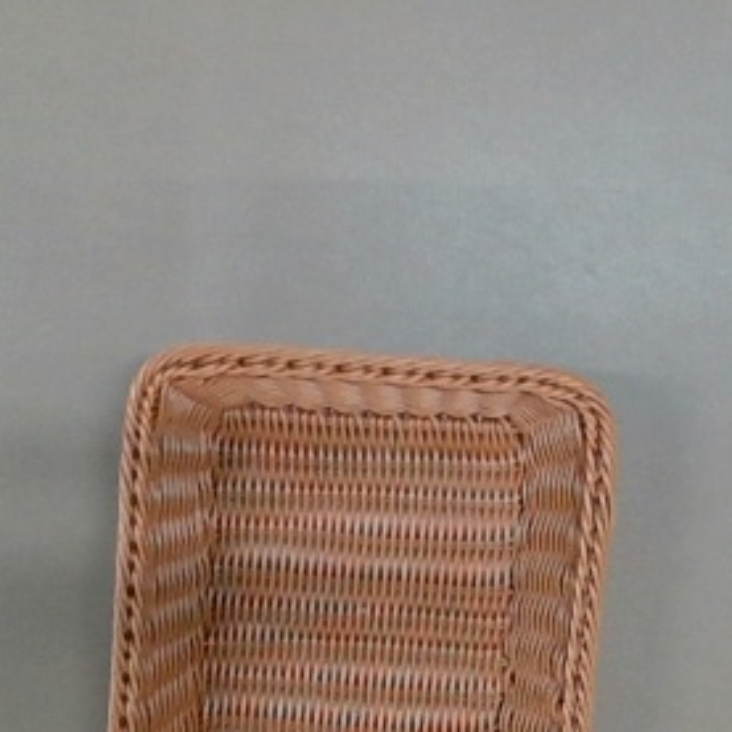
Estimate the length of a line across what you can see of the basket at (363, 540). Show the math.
Physical size ≈ 24.3 cm
Opposite edges: (114, 667), (589, 692)
Size in the image = √((589 − 114)² + (692 − 667)²) = 476 px
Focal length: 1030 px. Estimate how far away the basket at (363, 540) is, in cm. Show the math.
Depth = focal length × physical size ÷ size in the image = 1030 × 24.3 ÷ 476 = 52.6 cm
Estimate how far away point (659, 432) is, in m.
0.57
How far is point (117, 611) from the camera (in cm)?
51.6
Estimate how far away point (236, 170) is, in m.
0.56
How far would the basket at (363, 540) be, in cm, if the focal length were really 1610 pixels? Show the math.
Depth = focal length × physical size ÷ size in the image = 1610 × 24.3 ÷ 476 = 82.2 cm
